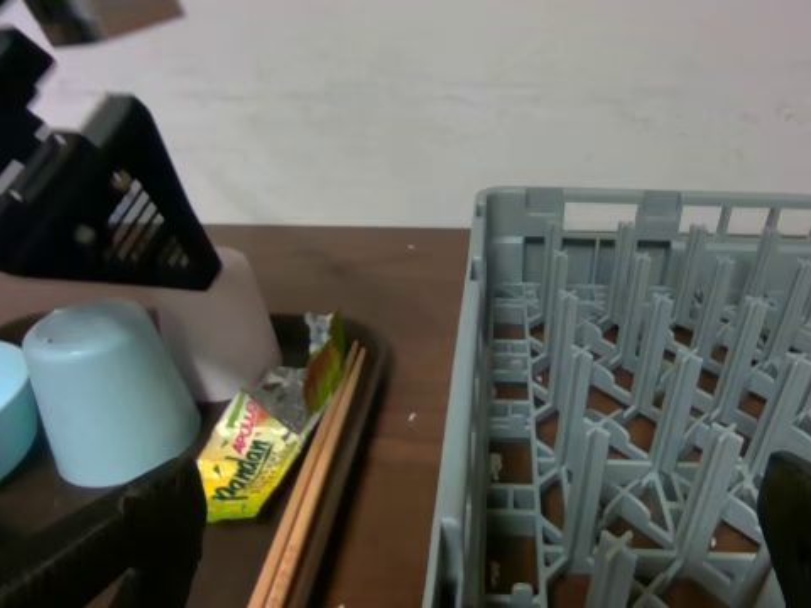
**Give the horizontal offset in the image from the fingertips to the blue cup at (120, 416). Give it in centimeters. Round it.**
Left by 19 cm

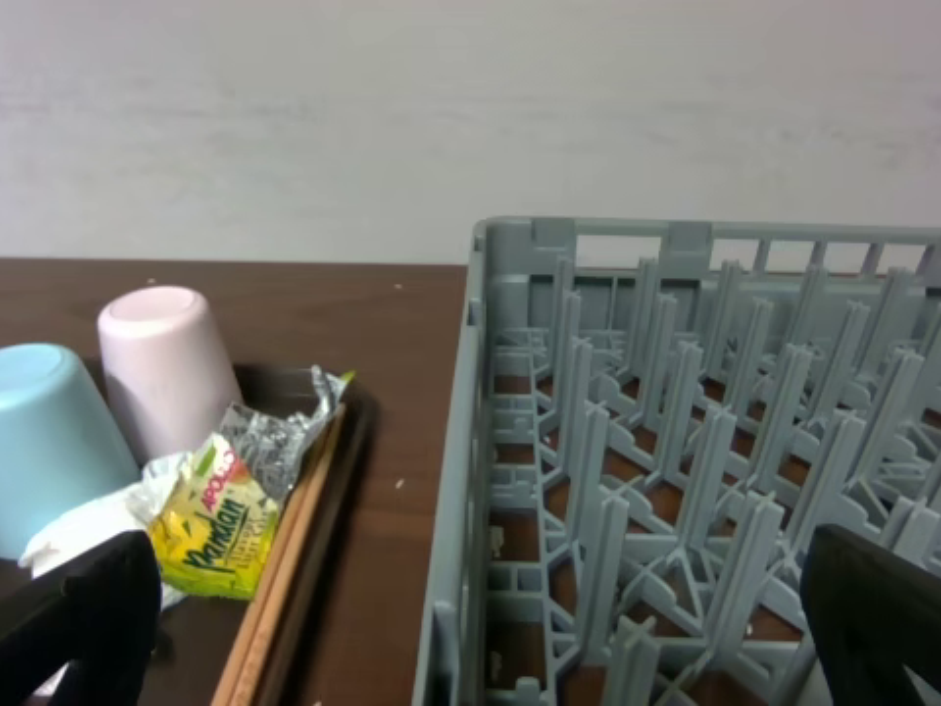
**Give the horizontal offset in the image from the fingertips to the blue cup at (40, 452). Give it in centimeters. Round it.**
Left by 19 cm

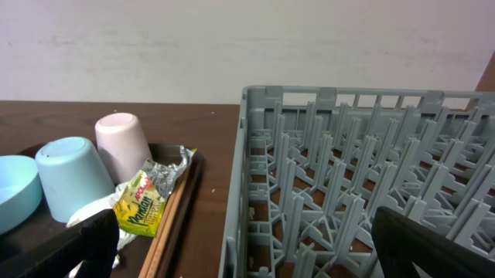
**Give the horizontal offset in the image from the fingertips to the snack wrapper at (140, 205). Give it in centimeters. Round it.**
Left by 13 cm

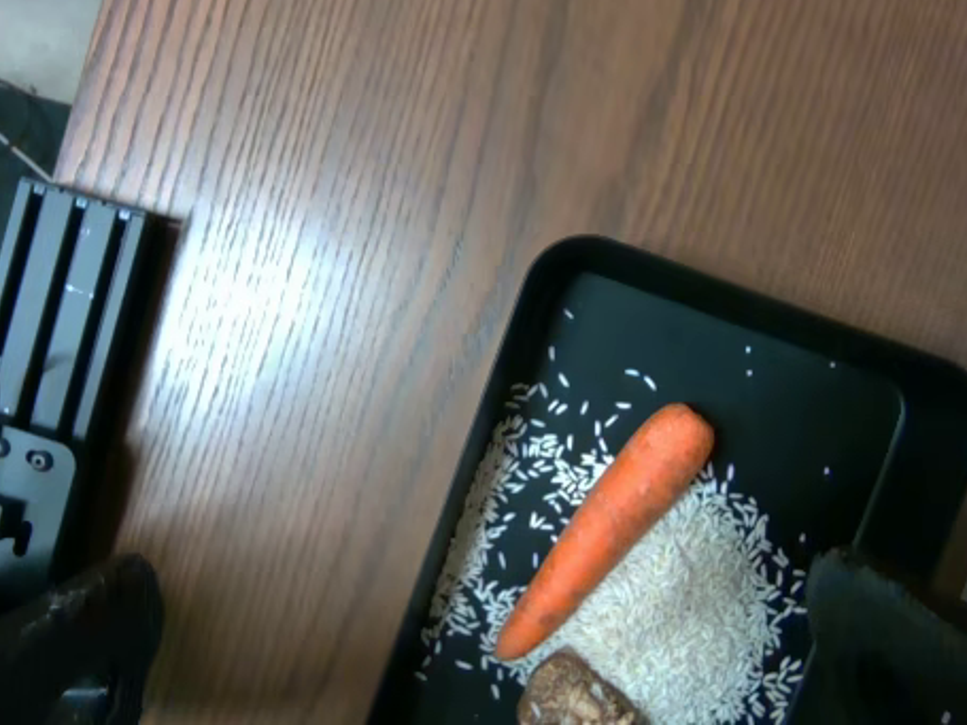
**Give the horizontal offset in the image from the fingertips to the carrot. Give it in centimeters. Round it.**
Right by 6 cm

